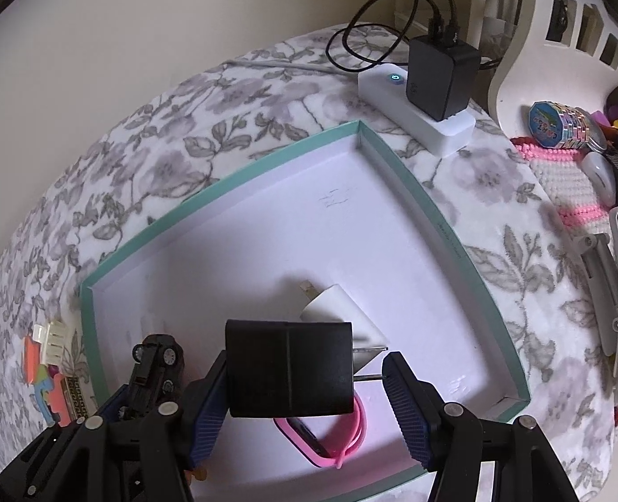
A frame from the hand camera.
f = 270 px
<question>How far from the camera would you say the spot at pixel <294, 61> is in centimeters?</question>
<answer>Approximately 30.2 cm.</answer>
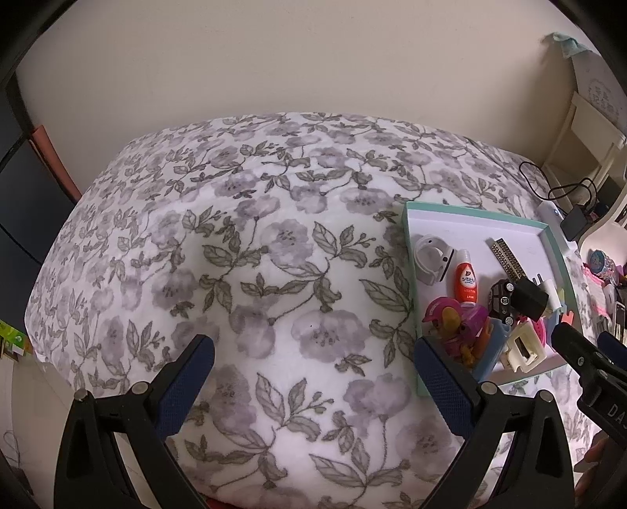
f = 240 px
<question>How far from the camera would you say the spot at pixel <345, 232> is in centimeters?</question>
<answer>Approximately 30.6 cm.</answer>
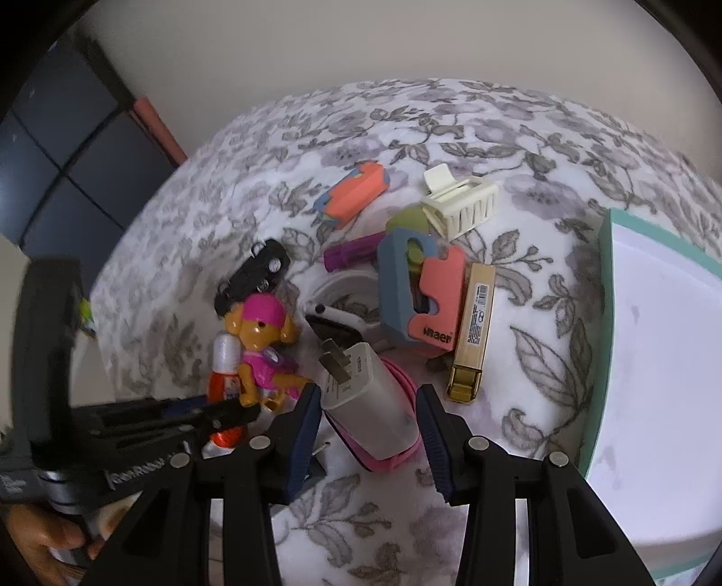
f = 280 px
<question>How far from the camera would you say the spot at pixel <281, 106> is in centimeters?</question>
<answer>Approximately 48.2 cm.</answer>
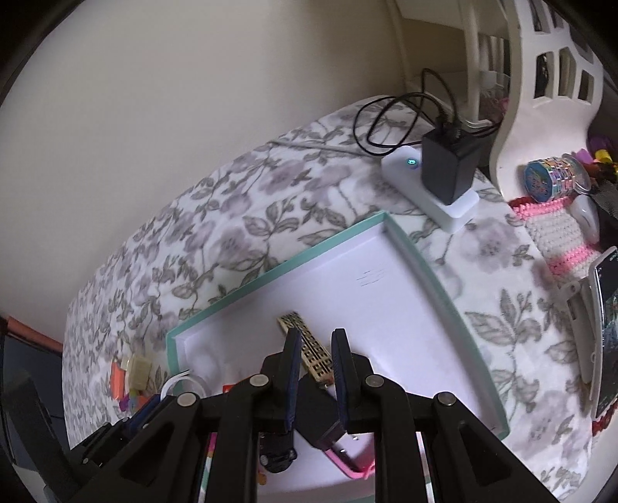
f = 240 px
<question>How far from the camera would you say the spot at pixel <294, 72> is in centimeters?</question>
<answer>Approximately 32.3 cm.</answer>
